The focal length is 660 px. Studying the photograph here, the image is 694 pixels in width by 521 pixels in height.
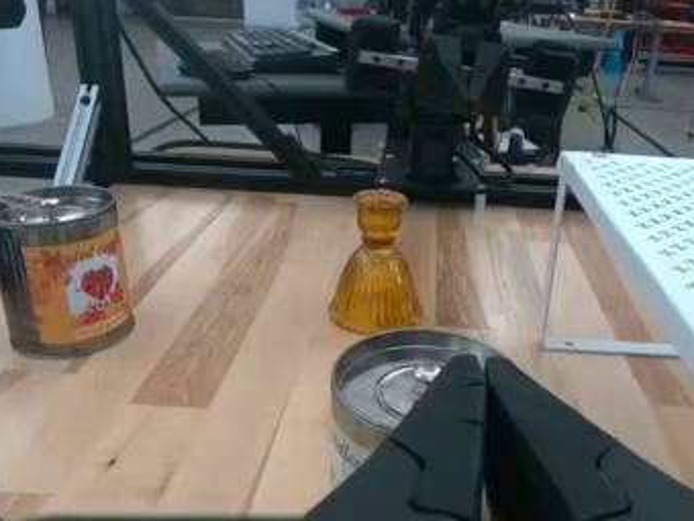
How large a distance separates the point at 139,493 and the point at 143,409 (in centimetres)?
7.0

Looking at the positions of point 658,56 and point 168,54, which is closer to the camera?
point 168,54

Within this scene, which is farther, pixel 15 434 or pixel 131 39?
pixel 131 39

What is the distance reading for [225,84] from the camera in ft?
2.386

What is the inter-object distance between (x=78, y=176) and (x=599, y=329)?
1.741ft

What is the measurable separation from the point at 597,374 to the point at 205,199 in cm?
46.5

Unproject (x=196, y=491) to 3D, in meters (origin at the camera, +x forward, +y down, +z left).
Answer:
(0.326, 0.110, 0.071)

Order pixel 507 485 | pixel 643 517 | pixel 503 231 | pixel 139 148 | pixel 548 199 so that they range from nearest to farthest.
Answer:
pixel 643 517, pixel 507 485, pixel 503 231, pixel 548 199, pixel 139 148

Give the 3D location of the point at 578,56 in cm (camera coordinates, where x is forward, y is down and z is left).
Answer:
(52.9, -16.6, -18.9)

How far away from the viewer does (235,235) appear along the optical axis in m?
0.636

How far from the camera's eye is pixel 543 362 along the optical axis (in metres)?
0.437

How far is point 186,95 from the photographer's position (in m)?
0.914

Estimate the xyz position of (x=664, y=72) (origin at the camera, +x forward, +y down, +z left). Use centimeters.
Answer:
(405.2, -119.3, -201.3)

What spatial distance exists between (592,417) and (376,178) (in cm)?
41.6

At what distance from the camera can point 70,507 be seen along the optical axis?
31.7 centimetres

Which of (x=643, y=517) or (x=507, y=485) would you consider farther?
(x=507, y=485)

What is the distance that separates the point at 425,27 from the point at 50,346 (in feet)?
1.180

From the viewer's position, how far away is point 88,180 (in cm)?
75.6

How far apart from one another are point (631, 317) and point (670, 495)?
0.477 m

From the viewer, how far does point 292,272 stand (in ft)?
1.853

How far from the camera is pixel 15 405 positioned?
389 mm

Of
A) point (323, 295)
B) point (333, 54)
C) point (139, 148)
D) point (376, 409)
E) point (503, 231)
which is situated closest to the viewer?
point (376, 409)

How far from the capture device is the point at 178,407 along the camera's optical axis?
39.0 centimetres
